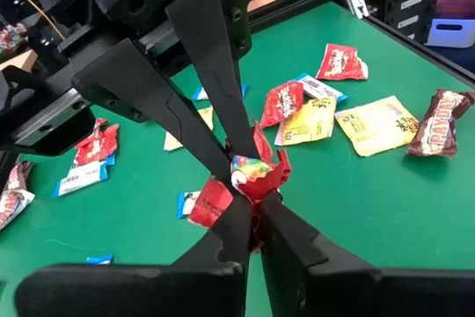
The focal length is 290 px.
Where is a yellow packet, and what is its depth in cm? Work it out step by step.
Position in the image: (379, 124)
Opposite edges: (348, 135), (412, 116)
Span in pixels = √((412 - 348)² + (135 - 116)²) = 67 px
Actual span ≈ 7.3 cm
Distance from the camera = focal length × actual span / span in pixels = 290 × 7.3 / 67 = 31.6 cm
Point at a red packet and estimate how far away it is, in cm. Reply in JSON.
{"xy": [344, 66], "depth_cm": 42.6}
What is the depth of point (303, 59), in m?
0.48
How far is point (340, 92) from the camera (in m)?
0.40
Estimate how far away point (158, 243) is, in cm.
33.4
